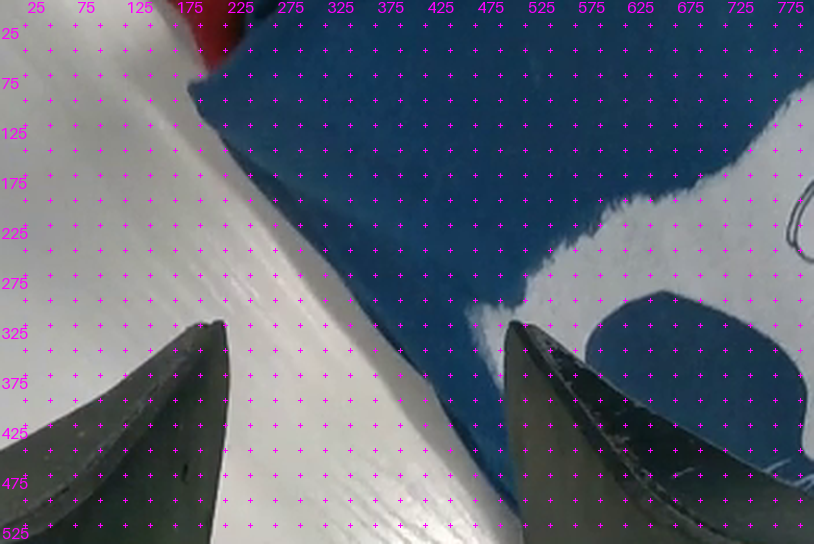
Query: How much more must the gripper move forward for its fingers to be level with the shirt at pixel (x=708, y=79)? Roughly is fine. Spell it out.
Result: sixty-nine millimetres
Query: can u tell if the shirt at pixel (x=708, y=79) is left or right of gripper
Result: right
